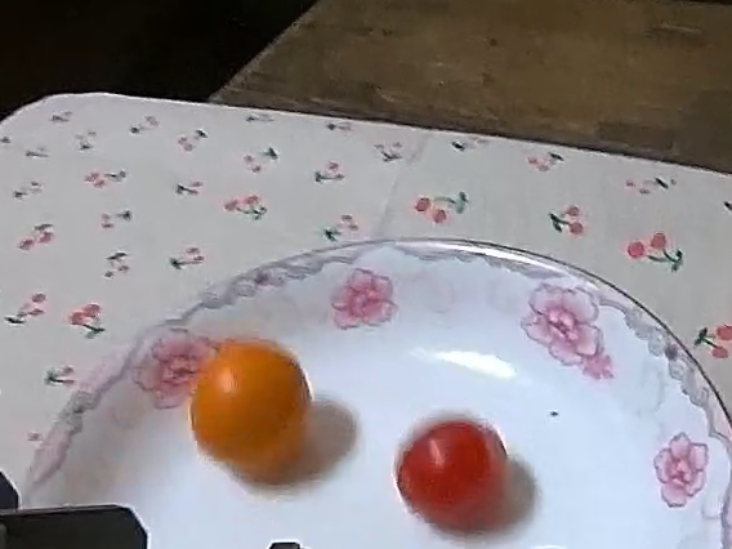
**If the image is turned a quarter turn counterclockwise, does the orange fruit seen at (249, 407) end up higher or lower than the red tomato seen at (450, 472)?**
Lower.

**If the image were rotated 180 degrees in its own plane, which side of the red tomato seen at (450, 472) would the orange fruit seen at (249, 407) be on, left or right?**
Right.

